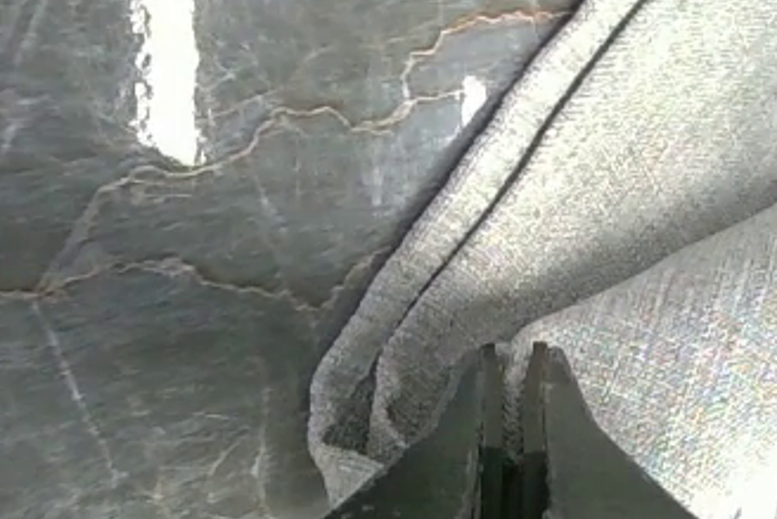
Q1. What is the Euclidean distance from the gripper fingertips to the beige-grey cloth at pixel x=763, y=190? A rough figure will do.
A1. approximately 82 millimeters

